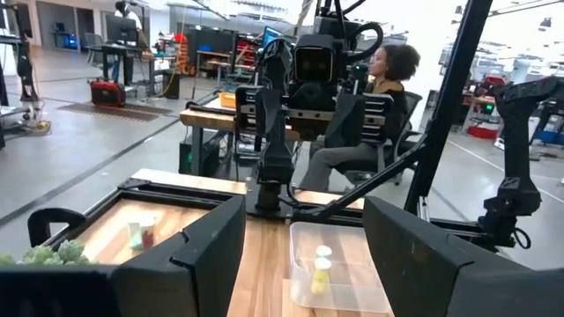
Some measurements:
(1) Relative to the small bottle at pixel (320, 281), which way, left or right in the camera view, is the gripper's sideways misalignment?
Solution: Left.
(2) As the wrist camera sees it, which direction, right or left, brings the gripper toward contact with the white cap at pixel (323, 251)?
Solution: Right.
